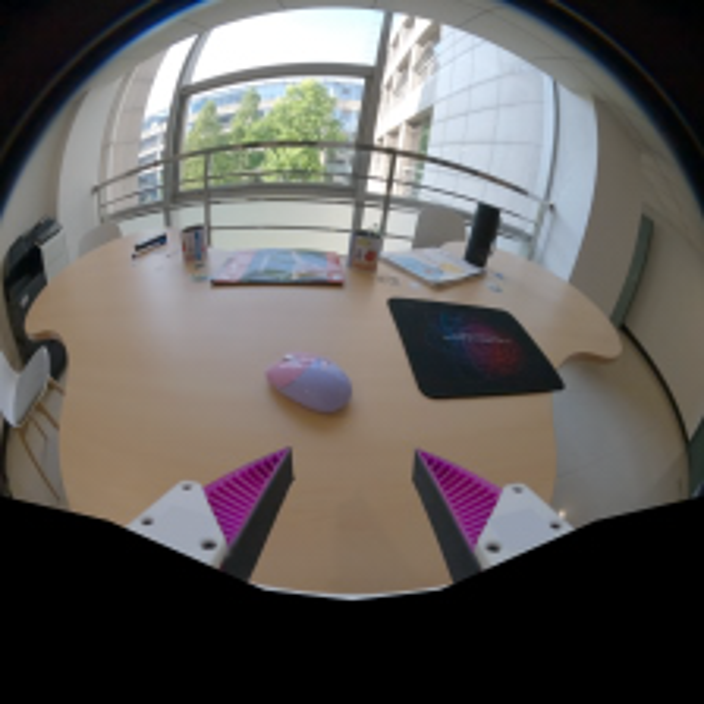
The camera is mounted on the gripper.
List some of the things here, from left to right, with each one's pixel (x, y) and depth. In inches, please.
1. colorful magazine: [259, 265]; 22.6 in
2. pink computer mouse: [312, 381]; 11.2 in
3. open book: [432, 265]; 26.9 in
4. white chair: [438, 224]; 55.1 in
5. black mouse pad: [451, 350]; 16.1 in
6. black cylindrical speaker: [485, 224]; 28.0 in

